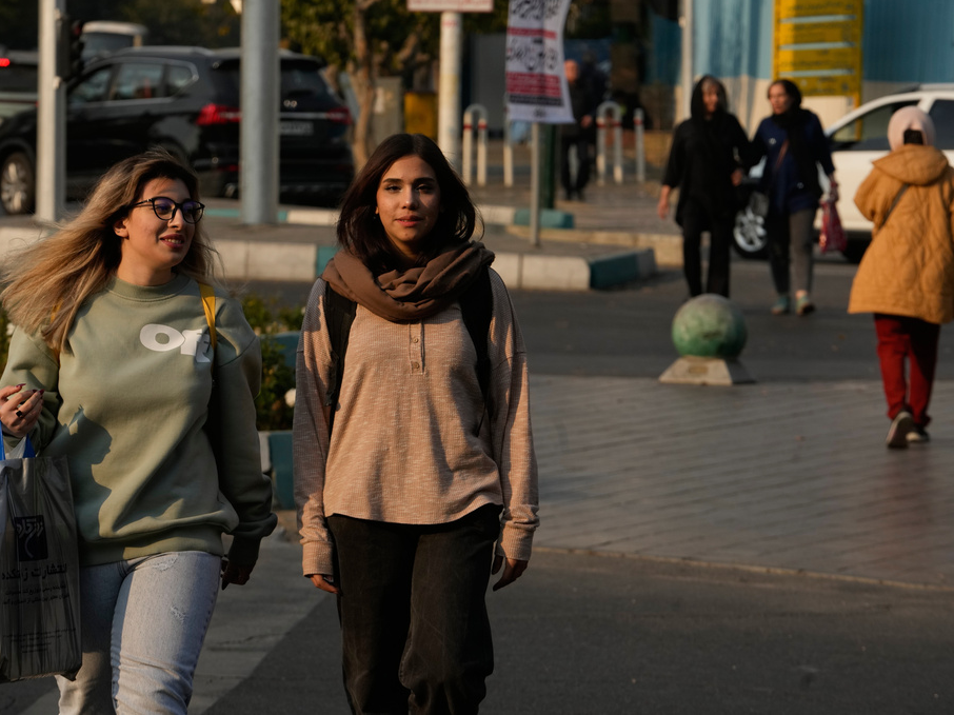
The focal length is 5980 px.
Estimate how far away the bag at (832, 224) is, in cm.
4170.0
